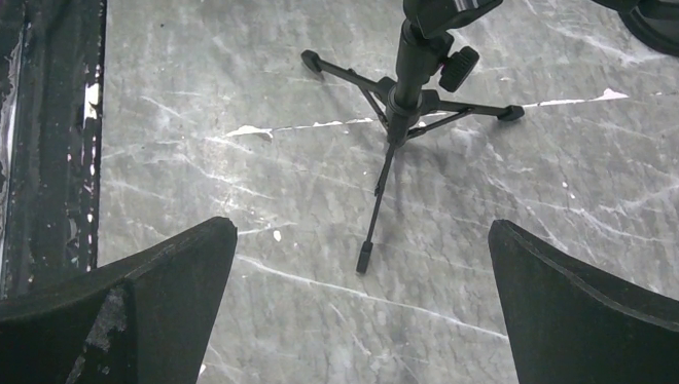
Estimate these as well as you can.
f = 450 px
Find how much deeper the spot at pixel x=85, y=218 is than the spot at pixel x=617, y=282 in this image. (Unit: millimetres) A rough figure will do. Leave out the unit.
265

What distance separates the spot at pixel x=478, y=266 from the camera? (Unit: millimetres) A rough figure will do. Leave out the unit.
331

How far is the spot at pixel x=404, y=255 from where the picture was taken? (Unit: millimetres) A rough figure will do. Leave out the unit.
335

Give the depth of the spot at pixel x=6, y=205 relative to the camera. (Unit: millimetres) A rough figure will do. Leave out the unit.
354

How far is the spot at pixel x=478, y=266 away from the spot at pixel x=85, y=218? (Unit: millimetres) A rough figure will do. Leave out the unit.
299

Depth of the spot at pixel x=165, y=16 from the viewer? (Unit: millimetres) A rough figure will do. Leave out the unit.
386

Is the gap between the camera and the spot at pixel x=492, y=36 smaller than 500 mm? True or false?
true

